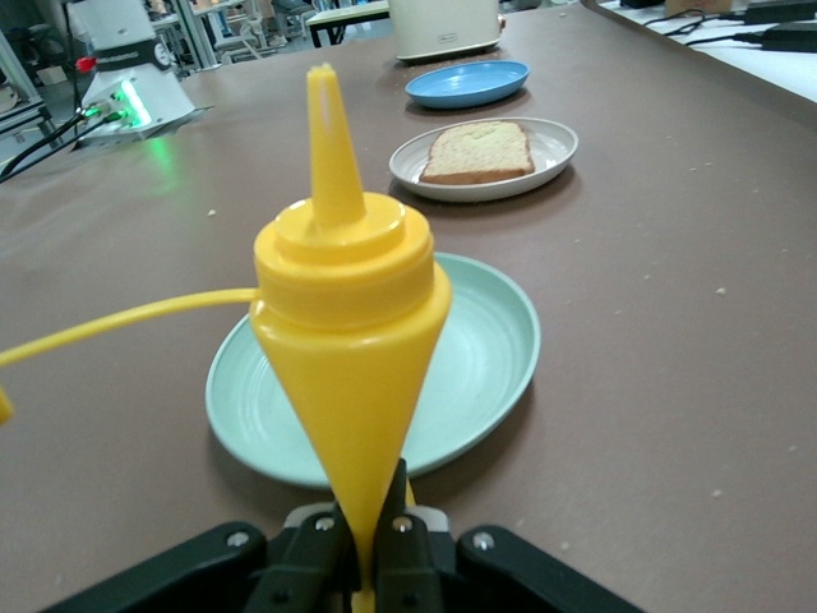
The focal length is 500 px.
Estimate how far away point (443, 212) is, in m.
0.478
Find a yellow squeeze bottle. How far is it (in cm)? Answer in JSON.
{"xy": [350, 307], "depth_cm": 9.4}
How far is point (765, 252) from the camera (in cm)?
34.7
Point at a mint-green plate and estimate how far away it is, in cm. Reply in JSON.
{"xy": [483, 363], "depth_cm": 29.6}
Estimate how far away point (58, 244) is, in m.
0.571
